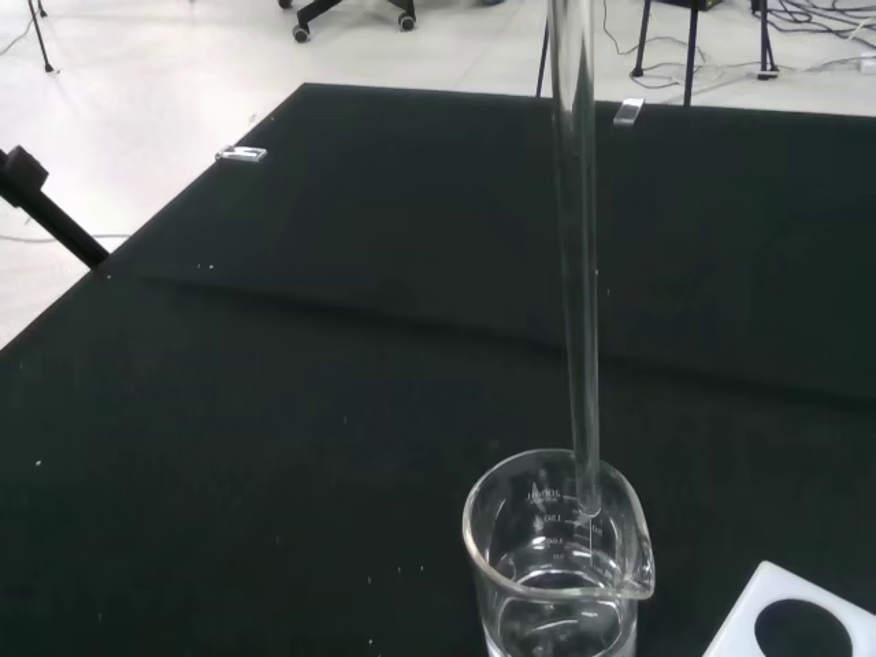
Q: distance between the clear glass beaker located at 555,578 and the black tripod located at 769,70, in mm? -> about 2177mm
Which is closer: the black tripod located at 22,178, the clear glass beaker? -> the clear glass beaker
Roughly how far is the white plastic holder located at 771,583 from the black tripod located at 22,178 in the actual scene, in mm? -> about 577mm
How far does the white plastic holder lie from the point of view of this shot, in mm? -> about 294mm
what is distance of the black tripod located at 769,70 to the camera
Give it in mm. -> about 2226mm
